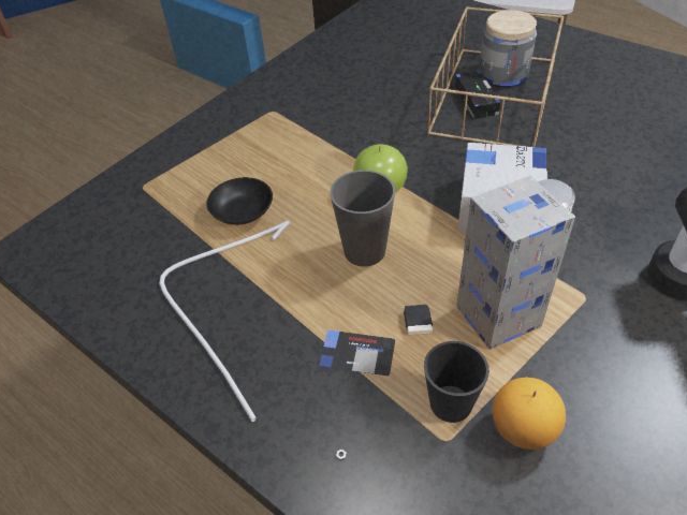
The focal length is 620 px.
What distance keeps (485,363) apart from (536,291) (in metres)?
0.111

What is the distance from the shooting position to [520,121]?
1063 mm

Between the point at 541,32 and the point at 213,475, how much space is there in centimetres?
131.2

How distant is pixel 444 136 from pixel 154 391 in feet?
2.014

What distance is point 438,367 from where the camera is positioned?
0.697 metres

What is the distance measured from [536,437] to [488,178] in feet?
1.222

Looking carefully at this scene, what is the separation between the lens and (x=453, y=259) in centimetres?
86.1

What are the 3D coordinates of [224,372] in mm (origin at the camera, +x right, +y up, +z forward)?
(-143, -139, 748)

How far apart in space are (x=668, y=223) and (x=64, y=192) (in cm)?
221.1

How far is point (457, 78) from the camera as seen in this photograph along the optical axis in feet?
3.668

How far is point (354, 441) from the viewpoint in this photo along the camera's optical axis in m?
0.688

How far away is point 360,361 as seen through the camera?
75.6 cm

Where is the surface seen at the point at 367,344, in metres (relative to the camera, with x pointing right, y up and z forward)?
(0.030, -0.108, 0.771)

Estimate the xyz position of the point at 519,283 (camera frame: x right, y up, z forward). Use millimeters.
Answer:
(189, -28, 681)

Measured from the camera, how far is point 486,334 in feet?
2.460

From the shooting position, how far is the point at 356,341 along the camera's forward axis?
775 mm

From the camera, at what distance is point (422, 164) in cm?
100.1
